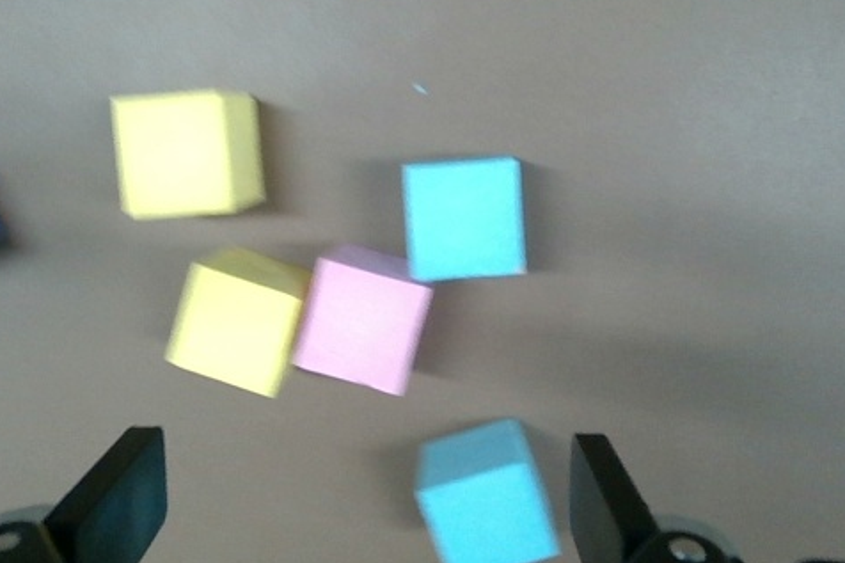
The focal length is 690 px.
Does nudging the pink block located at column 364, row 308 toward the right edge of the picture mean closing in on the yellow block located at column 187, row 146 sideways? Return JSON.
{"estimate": "no"}
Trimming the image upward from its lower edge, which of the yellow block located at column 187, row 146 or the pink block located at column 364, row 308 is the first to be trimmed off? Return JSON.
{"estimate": "the pink block"}
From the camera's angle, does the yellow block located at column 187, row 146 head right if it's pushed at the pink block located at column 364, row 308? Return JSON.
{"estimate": "yes"}
